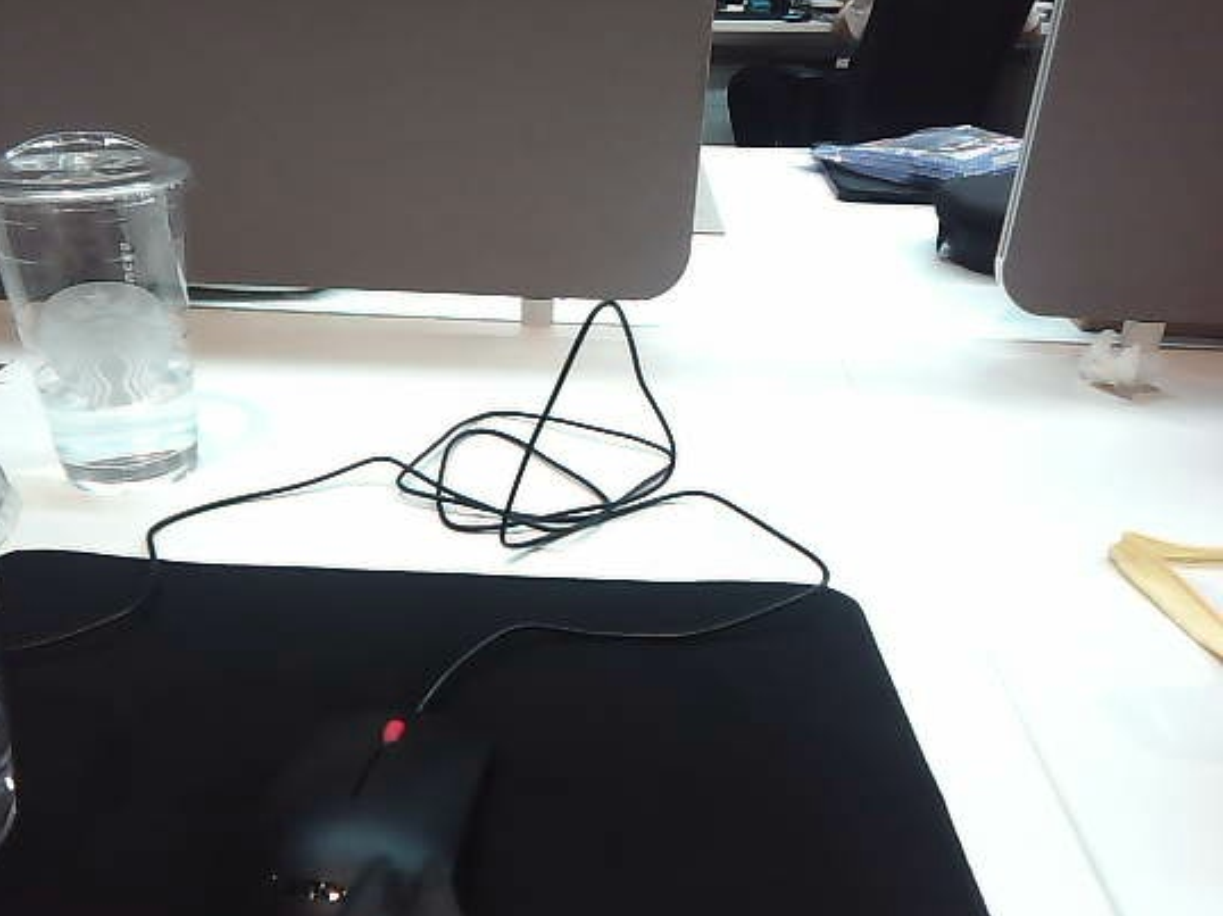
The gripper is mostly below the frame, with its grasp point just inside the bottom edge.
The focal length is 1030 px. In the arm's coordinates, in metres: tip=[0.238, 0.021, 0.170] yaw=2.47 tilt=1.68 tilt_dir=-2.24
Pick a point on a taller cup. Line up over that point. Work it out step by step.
Taller cup: at (78, 207)
Where the gripper would land: below the picture
Gap right in the picture ≈ -0.176 m
Gap up in the picture ≈ 0.362 m
Picture right, in the arm's axes = (cos(yaw), sin(yaw)) = (cos(2.47), sin(2.47)) = (-0.783, 0.622)
Picture up, in the arm's axes = (-sin(yaw), cos(yaw)) = (-0.622, -0.783)
Move = gap right * picture right + gap up * picture up = -0.176 * (-0.783, 0.622) + 0.362 * (-0.622, -0.783) = (-0.087, -0.393) m
New position = tip + move = (0.238, 0.021) + (-0.087, -0.393) = (0.151, -0.372) m
Distance to move = sqrt((-0.087)^2 + (-0.393)^2) = 0.403 m
Lined up already (within 0.02 m)? 0.403 >= 0.02, so no
